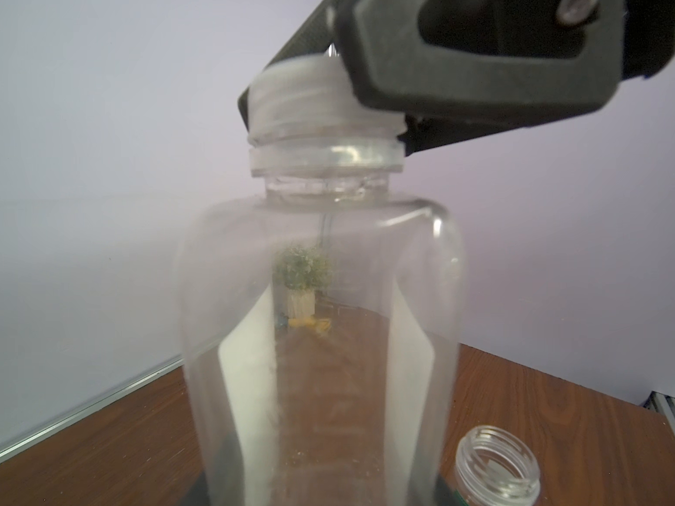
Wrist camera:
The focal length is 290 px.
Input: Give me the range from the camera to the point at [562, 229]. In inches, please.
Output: 22.7 inches
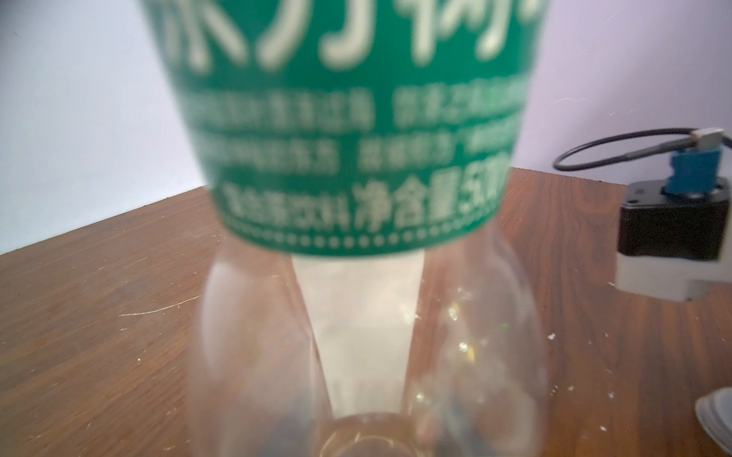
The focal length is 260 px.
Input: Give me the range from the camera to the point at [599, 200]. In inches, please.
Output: 14.5 inches
